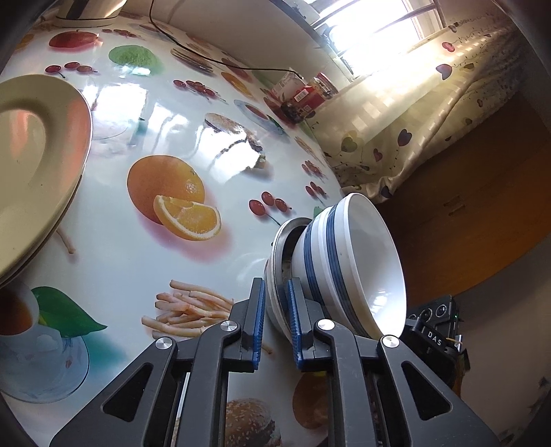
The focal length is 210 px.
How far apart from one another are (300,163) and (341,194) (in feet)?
0.450

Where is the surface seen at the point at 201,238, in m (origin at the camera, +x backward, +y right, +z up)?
(-0.145, -0.052, -0.006)

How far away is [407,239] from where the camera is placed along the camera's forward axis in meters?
0.884

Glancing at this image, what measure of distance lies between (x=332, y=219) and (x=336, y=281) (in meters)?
0.035

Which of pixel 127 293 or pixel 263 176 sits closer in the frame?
pixel 127 293

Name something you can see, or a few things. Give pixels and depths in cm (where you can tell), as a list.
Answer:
- cream plates (38,144)
- blue-striped bowl (348,261): 9.9 cm
- bench (165,113): 16.7 cm

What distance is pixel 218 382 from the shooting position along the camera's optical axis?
4.9cm

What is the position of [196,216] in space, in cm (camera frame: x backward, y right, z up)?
(-15.0, -5.8, 1.1)

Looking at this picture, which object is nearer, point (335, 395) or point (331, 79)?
point (335, 395)

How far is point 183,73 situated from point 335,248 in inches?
12.12

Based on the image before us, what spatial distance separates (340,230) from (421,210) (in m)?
1.028

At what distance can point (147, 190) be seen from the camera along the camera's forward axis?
4.99 inches

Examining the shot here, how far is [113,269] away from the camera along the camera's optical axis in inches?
3.56

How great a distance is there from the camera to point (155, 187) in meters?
0.133

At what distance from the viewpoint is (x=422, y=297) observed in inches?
29.65

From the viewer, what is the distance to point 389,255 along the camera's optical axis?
0.166 metres

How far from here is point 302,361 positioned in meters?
0.064
